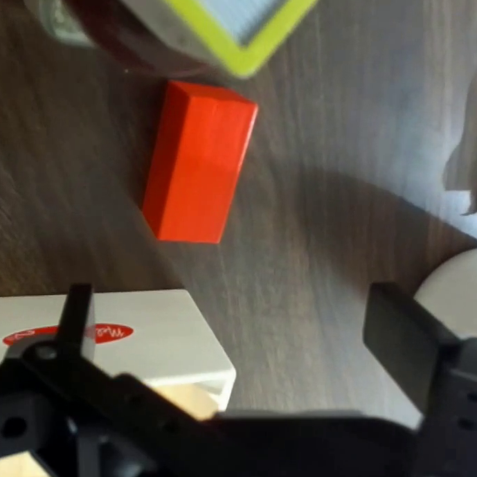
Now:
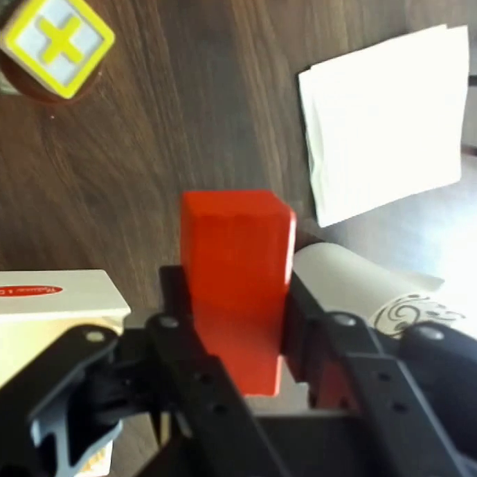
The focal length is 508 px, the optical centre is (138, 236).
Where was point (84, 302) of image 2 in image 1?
[167, 357]
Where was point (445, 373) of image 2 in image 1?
on the gripper
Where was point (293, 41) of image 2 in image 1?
out of view
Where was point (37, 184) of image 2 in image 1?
[98, 174]
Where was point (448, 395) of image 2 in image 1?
on the gripper
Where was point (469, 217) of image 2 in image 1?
out of view
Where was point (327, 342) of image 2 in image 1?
on the gripper
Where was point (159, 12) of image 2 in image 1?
out of view
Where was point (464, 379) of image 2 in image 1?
on the gripper
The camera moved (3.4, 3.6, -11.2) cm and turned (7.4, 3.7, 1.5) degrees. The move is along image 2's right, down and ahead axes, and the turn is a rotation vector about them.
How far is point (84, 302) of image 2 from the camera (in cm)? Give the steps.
Same point in image 1: (167, 357)
Lens distortion: small
Without the rotation = (167, 357) rotated by (-7.4, -3.7, -1.5) degrees = (139, 428)
Disparity in y = 428 - 302 = 126 px
Pixels from centre = 428 - 236 = 192 px
Depth = (focal length * move down - pixels from centre * move ahead) / disparity = (508 * 3.6 - 192 * (-11.2)) / 126 = (1828.8 - (-2150.4)) / 126 = 3979.2 / 126 = 31.6 cm
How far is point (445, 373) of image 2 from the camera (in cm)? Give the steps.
Same point in image 1: it moves with the camera, so can't triangulate
Depth ~ 11.2 cm
